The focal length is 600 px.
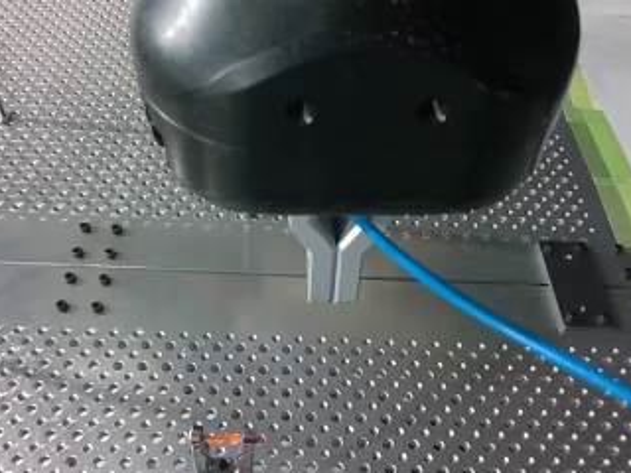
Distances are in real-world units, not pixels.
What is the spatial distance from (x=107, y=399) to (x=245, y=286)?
15.6 cm

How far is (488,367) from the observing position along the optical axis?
0.519 meters

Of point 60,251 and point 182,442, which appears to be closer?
point 182,442

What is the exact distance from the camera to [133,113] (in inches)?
27.12

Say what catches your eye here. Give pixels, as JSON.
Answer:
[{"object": "blue cable", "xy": [501, 328]}]

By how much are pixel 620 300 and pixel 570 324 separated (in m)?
0.066

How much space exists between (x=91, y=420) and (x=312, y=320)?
201 mm

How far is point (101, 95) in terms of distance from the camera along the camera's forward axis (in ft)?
2.311

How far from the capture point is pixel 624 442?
0.488 meters

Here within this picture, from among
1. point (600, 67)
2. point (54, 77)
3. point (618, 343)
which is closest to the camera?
point (618, 343)

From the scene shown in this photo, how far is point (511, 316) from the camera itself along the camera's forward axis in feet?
1.826

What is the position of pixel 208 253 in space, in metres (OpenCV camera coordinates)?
(-0.104, 0.016, 0.574)

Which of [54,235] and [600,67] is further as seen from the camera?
[600,67]

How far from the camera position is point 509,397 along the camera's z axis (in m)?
0.503

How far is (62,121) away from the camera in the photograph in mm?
671

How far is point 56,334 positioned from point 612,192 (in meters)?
0.592

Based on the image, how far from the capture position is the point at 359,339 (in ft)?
1.729

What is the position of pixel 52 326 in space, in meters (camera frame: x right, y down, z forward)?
(-0.228, 0.078, 0.507)
